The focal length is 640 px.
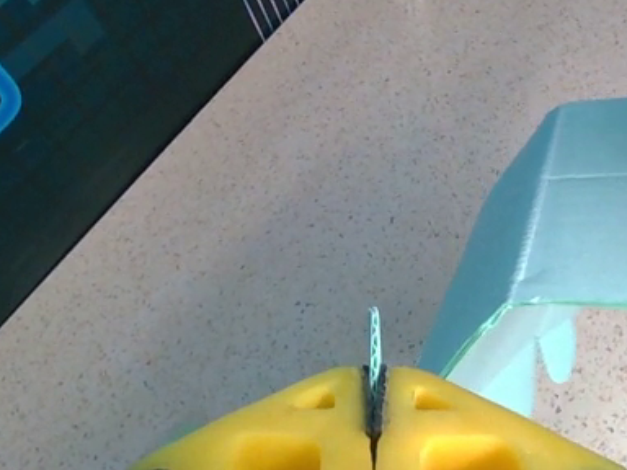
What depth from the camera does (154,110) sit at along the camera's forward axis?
67.9 cm

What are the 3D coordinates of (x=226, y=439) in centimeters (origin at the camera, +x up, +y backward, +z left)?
(-2.2, -7.3, 0.9)

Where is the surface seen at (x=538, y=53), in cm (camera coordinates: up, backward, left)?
(18.5, -61.8, -22.9)

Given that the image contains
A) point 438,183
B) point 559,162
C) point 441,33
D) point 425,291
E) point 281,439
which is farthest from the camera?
point 441,33

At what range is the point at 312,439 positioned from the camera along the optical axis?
72 millimetres

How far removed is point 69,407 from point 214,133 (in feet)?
0.992

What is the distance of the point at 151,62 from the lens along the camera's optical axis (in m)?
0.656

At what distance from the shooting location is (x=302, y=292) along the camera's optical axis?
54.8 cm

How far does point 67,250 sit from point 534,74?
0.498 metres

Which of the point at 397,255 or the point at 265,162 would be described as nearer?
the point at 397,255

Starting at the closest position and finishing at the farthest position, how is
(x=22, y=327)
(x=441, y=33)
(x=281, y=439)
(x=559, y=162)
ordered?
(x=281, y=439), (x=559, y=162), (x=22, y=327), (x=441, y=33)

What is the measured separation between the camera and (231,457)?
71mm

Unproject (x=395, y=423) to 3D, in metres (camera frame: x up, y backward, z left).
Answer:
(-0.021, -0.074, -0.010)

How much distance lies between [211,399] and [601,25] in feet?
1.691

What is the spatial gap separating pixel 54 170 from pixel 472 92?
0.410 meters

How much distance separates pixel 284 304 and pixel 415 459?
1.578 feet

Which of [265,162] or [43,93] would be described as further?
[265,162]

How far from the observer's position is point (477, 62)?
63.5cm

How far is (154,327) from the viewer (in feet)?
1.887

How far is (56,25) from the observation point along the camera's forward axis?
566 mm

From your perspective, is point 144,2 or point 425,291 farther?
point 144,2

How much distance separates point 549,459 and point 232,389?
0.470 metres

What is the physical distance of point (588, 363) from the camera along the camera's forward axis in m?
0.440
